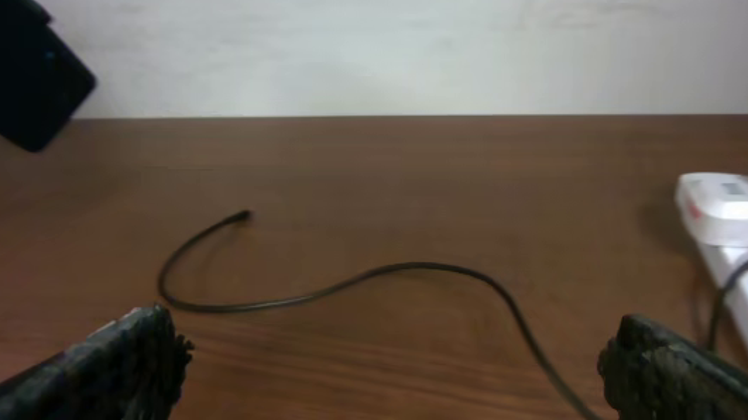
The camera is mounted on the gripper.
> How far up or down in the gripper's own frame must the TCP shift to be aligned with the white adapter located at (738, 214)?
down: 0.086 metres
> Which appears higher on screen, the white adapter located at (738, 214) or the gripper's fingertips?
the white adapter located at (738, 214)
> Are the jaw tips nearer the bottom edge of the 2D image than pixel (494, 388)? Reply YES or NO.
NO
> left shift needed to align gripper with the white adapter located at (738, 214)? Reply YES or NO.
NO
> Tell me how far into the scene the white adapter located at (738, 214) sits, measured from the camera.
0.304 metres
